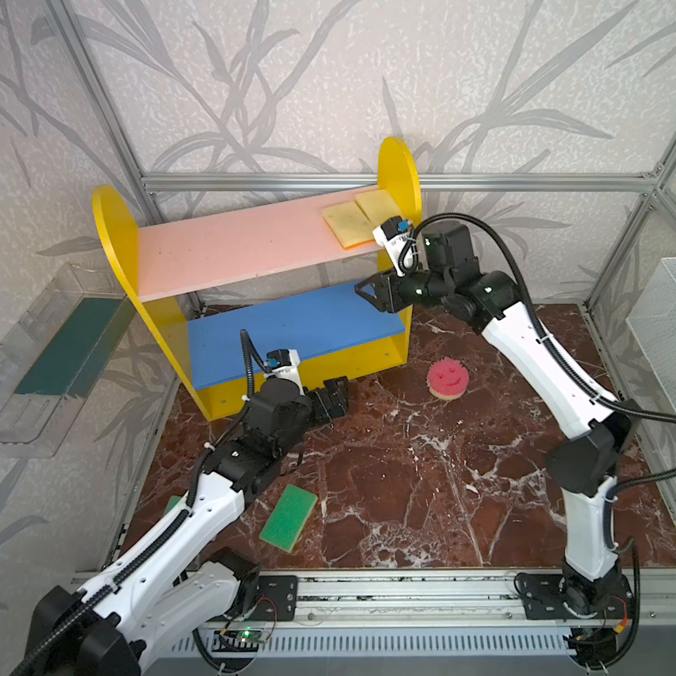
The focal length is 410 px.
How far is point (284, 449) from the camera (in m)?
0.619
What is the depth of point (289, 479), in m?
0.897
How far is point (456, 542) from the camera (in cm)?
81.6
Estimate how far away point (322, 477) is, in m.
0.903
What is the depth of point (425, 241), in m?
0.606
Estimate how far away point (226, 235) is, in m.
0.789
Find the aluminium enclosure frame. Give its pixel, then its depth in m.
(212, 182), 0.954 m
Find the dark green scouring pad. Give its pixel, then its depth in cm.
(85, 347), 65.2 cm
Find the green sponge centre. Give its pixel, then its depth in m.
(282, 528), 0.819 m
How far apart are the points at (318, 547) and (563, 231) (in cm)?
97.3
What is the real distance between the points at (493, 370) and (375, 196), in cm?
54.2
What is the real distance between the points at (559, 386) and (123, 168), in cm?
97.9
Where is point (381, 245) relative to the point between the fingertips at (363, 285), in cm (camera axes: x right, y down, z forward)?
3.2, -5.4, -7.9
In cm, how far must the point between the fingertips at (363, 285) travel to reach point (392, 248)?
11.0
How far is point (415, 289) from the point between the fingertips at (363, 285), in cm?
13.4
